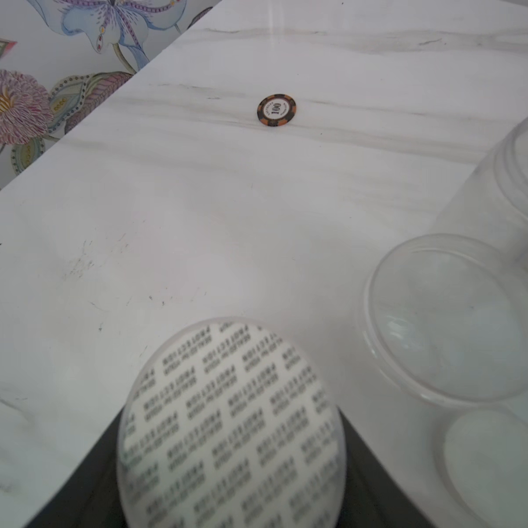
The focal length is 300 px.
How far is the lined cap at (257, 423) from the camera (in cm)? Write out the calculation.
True size: about 5.4 cm
Endpoints: (120, 423), (342, 423)
Apparent size = 342 - 120 = 222 px
Distance = focal length * true size / apparent size = 300 * 5.4 / 222 = 7.3 cm
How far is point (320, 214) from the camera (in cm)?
24.9
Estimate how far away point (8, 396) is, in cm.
24.3
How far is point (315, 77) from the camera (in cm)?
31.3
